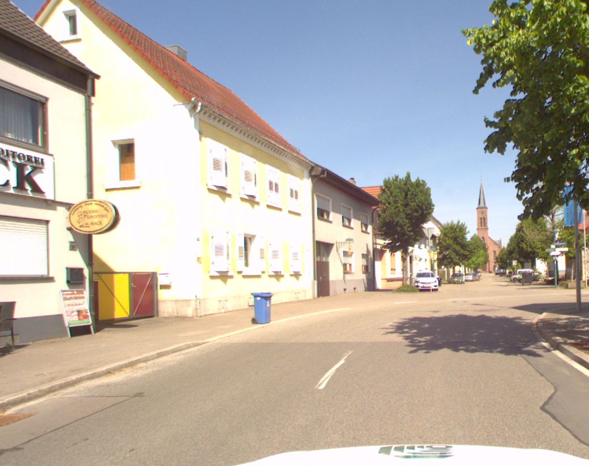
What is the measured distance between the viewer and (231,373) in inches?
293

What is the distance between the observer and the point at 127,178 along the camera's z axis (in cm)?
1859

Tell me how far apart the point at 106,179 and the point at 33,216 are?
655 centimetres

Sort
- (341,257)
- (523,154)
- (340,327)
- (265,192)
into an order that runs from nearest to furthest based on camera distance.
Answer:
(523,154), (340,327), (265,192), (341,257)

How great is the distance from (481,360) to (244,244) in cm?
1351

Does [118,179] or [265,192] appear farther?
[265,192]

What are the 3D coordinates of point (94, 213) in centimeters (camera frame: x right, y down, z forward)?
(-440, -38, 1218)

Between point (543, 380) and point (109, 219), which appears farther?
point (109, 219)

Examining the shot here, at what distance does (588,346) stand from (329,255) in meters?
21.6

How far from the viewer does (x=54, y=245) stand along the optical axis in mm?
12298

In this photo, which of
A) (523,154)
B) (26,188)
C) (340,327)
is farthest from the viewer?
(340,327)

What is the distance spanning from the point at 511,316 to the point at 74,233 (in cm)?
1214

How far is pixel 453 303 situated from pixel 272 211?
30.2 feet

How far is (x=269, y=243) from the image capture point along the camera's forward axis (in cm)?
2138

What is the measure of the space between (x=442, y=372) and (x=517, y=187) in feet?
14.2

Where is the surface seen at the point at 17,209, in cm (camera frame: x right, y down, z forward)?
(-563, -43, 1162)

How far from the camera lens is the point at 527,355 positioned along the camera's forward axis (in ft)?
23.3

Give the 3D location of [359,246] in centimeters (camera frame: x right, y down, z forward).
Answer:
(492, 91, 3280)

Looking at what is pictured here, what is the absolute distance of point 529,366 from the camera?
6.22 metres

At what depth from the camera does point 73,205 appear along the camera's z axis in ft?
41.5

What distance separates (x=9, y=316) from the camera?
33.7 ft

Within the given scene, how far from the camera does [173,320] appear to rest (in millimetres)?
15817

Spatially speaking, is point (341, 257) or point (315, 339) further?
point (341, 257)
